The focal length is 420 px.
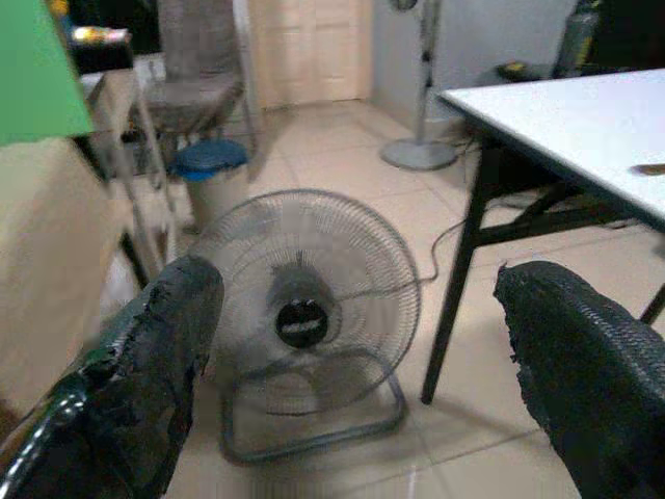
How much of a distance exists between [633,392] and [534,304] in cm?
2.6

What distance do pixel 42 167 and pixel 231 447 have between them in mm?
649

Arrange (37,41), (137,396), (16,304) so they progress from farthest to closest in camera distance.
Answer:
(37,41), (16,304), (137,396)

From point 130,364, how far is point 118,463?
0.014 meters

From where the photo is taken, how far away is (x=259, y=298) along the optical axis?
748 mm

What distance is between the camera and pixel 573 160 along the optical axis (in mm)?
384

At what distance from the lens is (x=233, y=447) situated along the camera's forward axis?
33.84 inches

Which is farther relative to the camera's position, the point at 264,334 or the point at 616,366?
the point at 264,334

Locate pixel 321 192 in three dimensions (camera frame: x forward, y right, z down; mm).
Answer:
(694, -20, -84)

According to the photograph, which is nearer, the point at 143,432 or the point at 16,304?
the point at 143,432

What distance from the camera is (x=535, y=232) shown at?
2.198ft

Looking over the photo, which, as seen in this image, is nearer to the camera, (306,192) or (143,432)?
(143,432)

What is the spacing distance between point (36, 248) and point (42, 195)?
59 mm

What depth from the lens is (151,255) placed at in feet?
2.984

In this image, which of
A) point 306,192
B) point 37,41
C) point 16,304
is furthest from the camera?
point 306,192

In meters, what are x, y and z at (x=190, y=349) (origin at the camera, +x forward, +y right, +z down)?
(0.080, -0.027, 0.020)

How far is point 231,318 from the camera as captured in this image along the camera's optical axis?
73.6cm

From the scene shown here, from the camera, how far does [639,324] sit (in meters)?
0.069

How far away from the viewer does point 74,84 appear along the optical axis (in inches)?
18.68

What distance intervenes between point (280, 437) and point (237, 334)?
286 millimetres

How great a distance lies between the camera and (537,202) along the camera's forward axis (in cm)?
62.1

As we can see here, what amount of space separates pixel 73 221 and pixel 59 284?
80 mm

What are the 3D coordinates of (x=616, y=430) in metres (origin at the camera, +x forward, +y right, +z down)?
(0.064, 0.043, 0.028)
